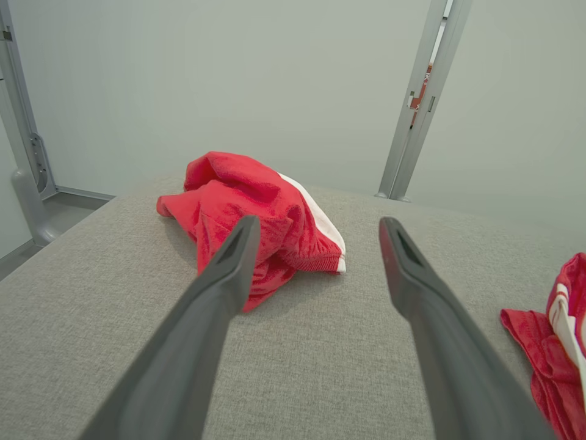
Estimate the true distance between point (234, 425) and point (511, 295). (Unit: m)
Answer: 0.291 metres
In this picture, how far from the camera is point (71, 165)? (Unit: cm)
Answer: 91.0 centimetres
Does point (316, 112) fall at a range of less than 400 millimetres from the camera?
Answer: no
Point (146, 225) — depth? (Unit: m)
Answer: 0.353 metres
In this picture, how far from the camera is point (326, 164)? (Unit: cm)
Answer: 77.6 centimetres
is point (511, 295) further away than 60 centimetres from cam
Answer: no
